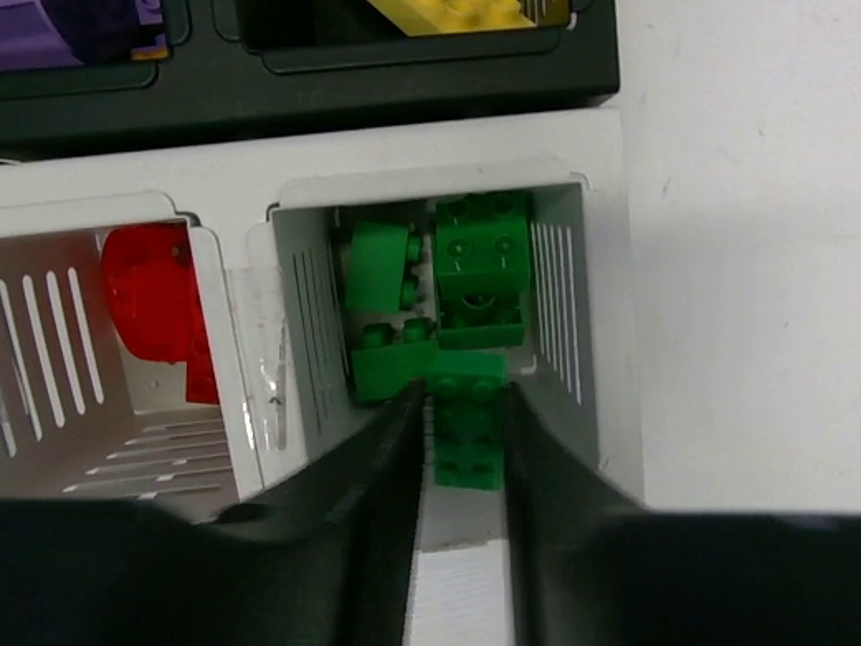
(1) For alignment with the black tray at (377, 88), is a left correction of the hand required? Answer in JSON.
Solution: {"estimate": true}
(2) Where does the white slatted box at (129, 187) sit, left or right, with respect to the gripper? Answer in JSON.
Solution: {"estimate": "left"}
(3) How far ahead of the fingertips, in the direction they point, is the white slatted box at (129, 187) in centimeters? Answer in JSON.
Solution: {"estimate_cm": 3.4}
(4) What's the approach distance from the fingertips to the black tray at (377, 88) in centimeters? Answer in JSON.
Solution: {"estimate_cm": 5.3}
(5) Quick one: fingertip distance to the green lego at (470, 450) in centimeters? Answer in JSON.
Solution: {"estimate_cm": 1.6}
